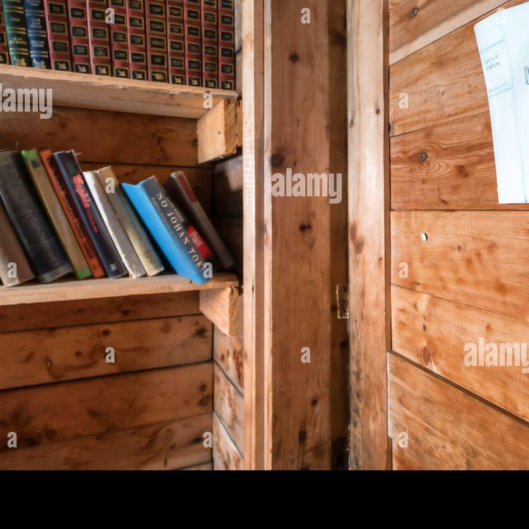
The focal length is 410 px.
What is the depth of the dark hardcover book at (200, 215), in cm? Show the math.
Edge pixels: (171, 172), (227, 269)
True span ≈ 28.2 cm
Span in the image = √((227 - 171)² + (269 - 172)²) = 112 px
Distance = focal length · true span / span in the image = 410 · 28.2 / 112 = 103.2 cm
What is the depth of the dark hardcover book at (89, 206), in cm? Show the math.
Edge pixels: (61, 151), (117, 277)
True span ≈ 31.6 cm
Span in the image = √((117 - 61)² + (277 - 151)²) = 138 px
Distance = focal length · true span / span in the image = 410 · 31.6 / 138 = 93.9 cm
